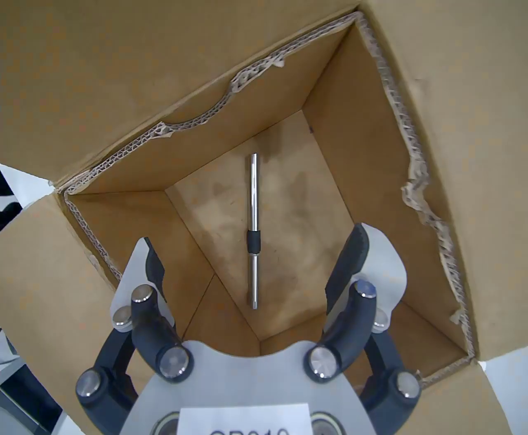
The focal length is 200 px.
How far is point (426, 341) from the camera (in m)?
0.197
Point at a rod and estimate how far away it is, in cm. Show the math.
Position in the image: (253, 235)
Endpoints: (251, 154), (255, 309)
Size in pixels = √((255 − 251)² + (309 − 154)²) = 155 px
Real size ≈ 22.5 cm
Depth = focal length × real size ÷ size in pixels = 200 × 22.5 ÷ 155 = 29.0 cm
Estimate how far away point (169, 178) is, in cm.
24.4
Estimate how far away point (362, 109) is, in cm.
14.8
